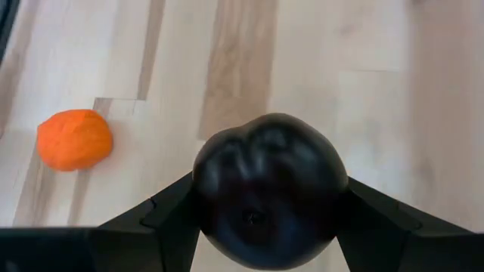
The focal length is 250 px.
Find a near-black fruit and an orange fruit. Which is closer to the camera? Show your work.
Near-black fruit: at (271, 177), depth ≈ 7.3 cm
Orange fruit: at (74, 136), depth ≈ 15.9 cm
Compare the depths: 7.3 < 15.9
Answer: near-black fruit
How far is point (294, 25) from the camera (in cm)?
17.9
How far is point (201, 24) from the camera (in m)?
0.191
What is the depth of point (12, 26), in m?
0.222
